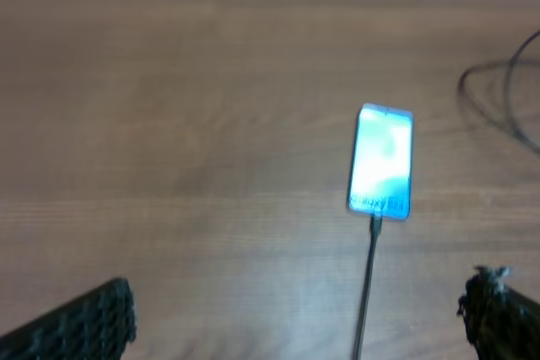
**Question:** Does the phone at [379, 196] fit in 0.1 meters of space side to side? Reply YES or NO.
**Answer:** YES

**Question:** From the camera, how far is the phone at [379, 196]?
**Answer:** It's about 40.0 centimeters away.

